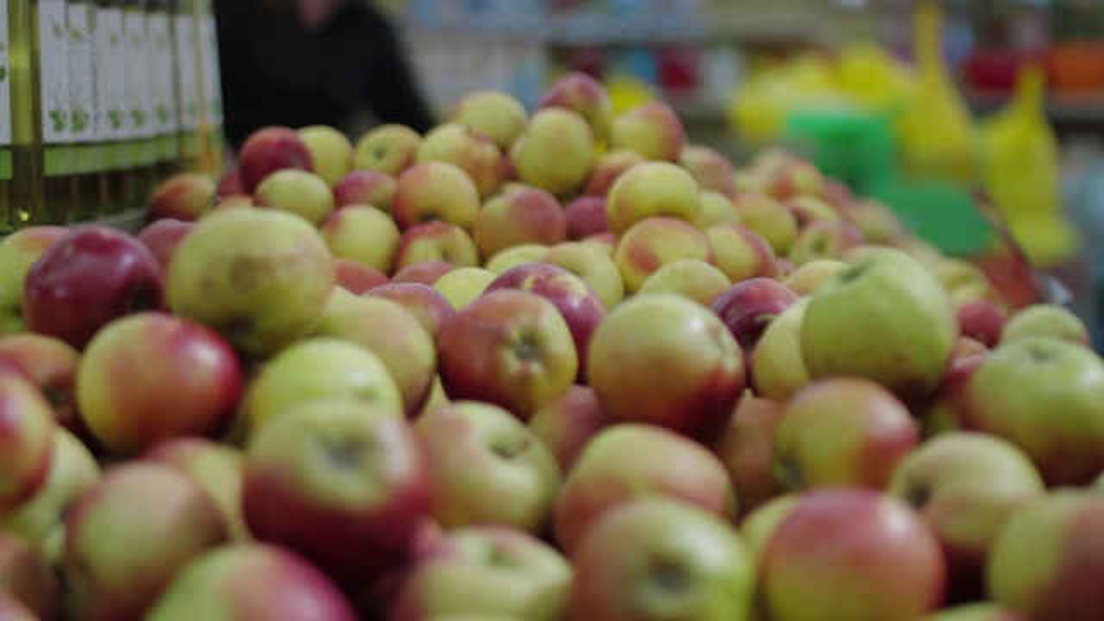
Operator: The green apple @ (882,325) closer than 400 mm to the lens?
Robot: No.
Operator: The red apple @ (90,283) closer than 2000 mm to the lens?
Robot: Yes.
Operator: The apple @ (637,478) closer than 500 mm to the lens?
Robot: No.
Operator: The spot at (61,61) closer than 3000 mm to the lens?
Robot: Yes.
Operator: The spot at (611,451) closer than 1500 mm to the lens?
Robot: Yes.
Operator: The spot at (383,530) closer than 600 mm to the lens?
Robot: No.
